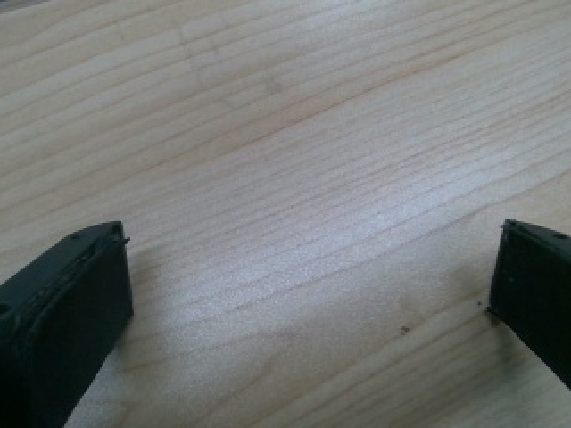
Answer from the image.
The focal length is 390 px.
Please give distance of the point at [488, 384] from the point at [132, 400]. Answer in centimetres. Estimated: 8.4 centimetres.
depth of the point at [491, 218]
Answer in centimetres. Roughly 11.0 centimetres.
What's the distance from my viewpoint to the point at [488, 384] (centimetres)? The point at [488, 384] sits about 9.3 centimetres away.
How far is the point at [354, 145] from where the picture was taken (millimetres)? Maybe 117 millimetres.
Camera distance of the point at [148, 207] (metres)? 0.108 metres from the camera.
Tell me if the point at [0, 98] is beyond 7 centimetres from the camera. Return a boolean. true
